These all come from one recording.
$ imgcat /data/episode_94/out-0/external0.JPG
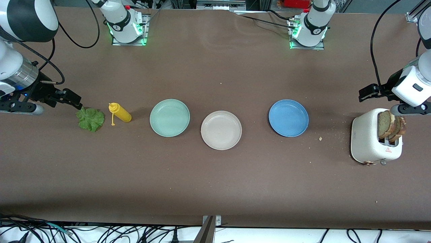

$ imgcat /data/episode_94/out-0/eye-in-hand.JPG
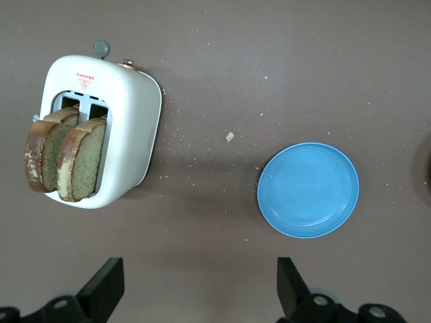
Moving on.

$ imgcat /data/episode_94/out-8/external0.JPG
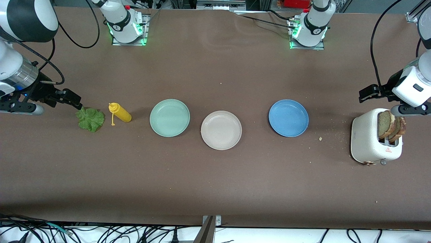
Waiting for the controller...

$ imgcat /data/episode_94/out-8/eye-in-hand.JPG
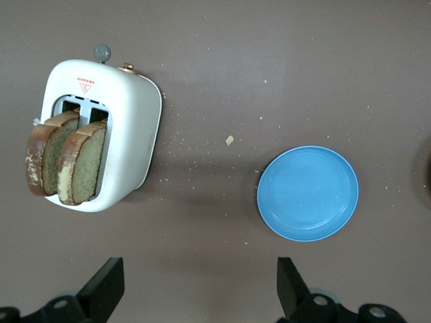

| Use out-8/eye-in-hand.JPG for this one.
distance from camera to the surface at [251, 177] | 53.3 cm |
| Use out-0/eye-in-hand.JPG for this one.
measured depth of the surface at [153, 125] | 47.6 cm |
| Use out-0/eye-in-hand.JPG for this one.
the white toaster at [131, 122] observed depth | 37.3 cm |
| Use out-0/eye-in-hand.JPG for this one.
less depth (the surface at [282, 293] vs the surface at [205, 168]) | the surface at [282, 293] |
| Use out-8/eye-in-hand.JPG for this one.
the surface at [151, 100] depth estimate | 43.8 cm |
